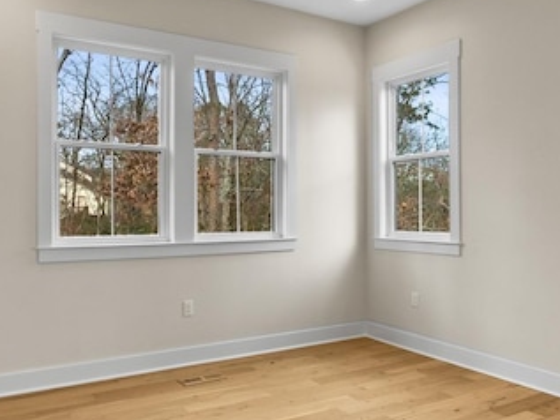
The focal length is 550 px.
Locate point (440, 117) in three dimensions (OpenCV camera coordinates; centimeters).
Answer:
(125, -72, 433)

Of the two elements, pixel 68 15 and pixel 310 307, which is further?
pixel 310 307

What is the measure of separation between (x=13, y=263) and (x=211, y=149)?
5.27 feet

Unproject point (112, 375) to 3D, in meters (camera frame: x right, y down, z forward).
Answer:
(-1.13, 1.11, 3.64)

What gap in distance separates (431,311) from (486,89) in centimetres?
169

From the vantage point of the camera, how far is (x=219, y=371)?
3.83 m

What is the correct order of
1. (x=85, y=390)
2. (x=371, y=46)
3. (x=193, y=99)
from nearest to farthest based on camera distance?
(x=85, y=390), (x=193, y=99), (x=371, y=46)

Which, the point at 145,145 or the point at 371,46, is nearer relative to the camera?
the point at 145,145

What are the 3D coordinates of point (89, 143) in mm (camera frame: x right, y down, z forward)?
(-1278, -443, 3644)

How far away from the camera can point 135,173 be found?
3.85 metres

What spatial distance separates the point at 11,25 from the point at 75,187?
3.51 feet

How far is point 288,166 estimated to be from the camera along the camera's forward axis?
4491mm

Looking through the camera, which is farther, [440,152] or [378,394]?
[440,152]

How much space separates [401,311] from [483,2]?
2.40 meters

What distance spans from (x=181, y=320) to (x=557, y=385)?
8.14 feet

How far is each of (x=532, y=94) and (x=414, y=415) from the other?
2.13m

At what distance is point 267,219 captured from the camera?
4.51 meters

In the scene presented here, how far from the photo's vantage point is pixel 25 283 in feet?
11.0

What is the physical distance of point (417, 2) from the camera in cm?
437

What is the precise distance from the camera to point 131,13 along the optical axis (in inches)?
148

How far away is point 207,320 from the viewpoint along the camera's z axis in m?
4.06

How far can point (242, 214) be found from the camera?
14.3ft

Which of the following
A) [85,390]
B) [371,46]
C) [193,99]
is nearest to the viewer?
[85,390]
